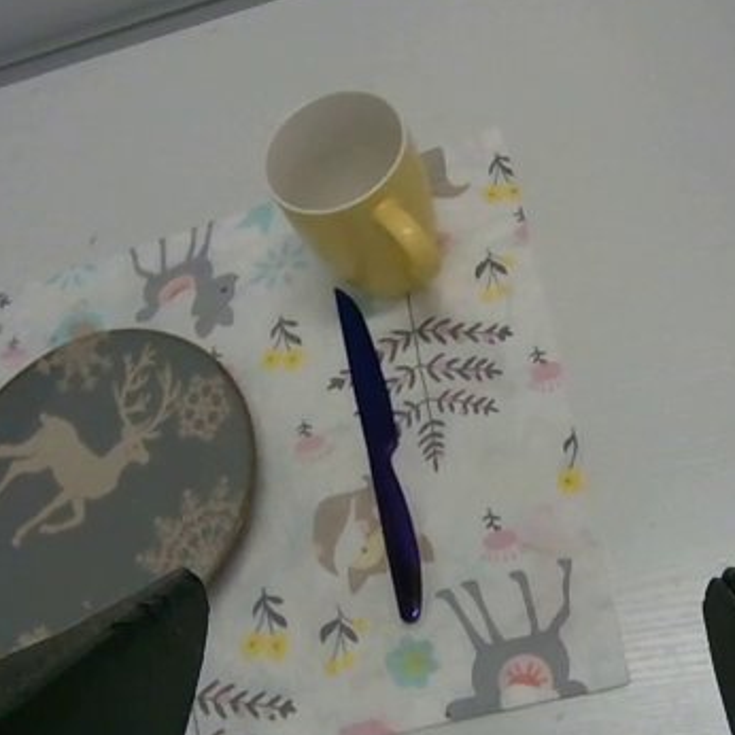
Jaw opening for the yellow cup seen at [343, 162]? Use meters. about 0.071 m
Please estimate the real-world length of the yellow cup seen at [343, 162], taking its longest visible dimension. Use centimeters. about 11.4 cm
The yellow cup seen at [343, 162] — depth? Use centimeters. about 47.0 cm
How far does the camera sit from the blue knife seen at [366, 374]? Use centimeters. about 49.0 cm
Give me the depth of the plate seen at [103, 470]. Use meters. about 0.504 m
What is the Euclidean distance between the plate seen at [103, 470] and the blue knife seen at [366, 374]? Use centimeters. about 17.2 cm
